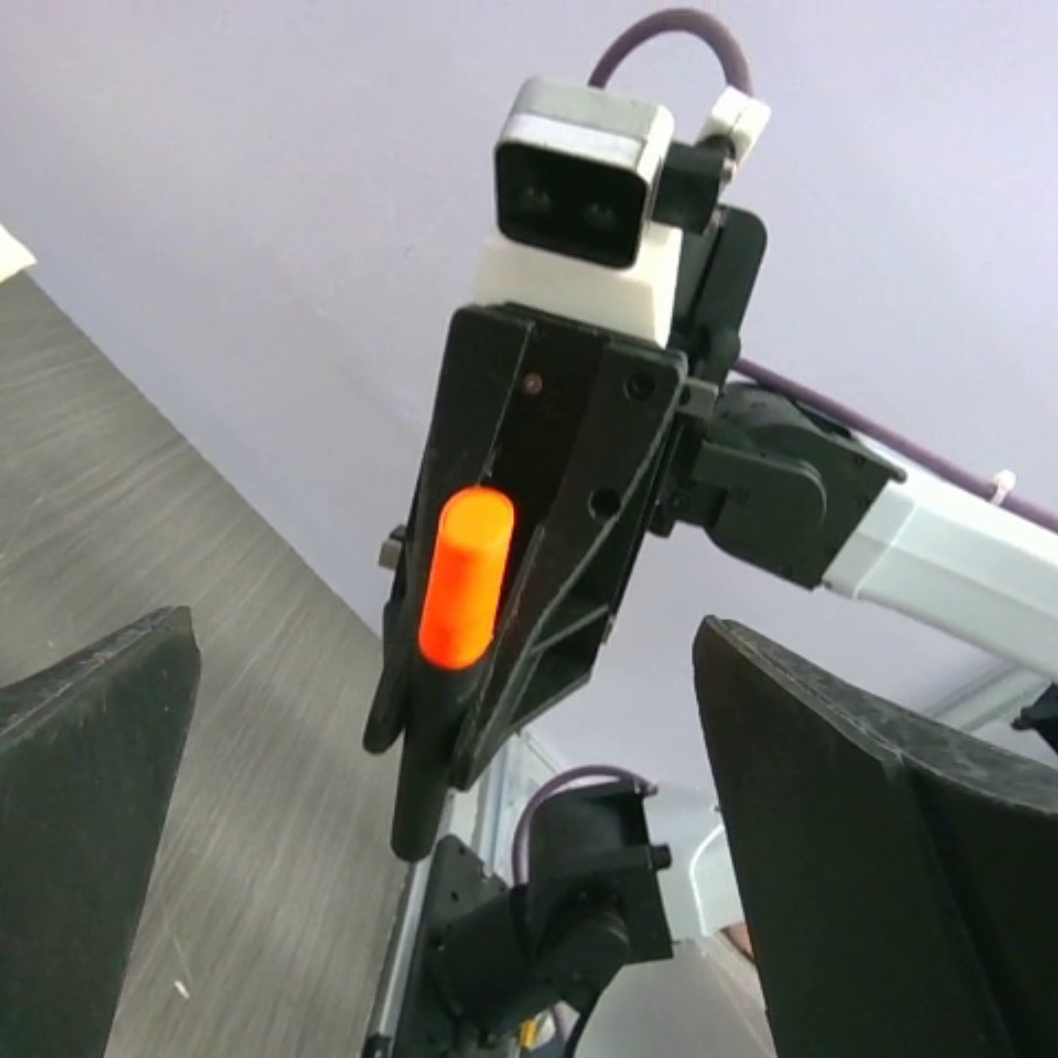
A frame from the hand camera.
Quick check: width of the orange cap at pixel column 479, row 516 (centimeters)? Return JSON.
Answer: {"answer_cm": 1.6}
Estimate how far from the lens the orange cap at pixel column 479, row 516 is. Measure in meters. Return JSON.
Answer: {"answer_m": 0.185}
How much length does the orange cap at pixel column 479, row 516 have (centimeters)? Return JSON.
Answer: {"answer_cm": 4.1}
